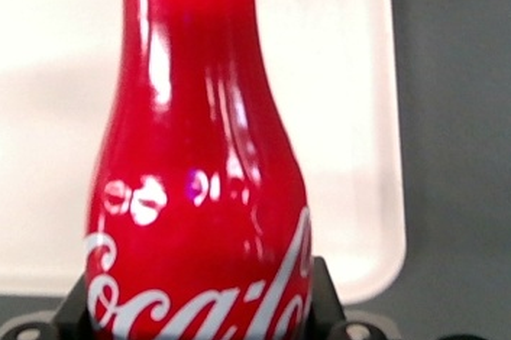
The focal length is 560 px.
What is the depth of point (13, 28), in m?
0.311
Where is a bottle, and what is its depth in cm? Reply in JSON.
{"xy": [199, 229], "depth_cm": 10.5}
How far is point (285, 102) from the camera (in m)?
0.287
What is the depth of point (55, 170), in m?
0.322
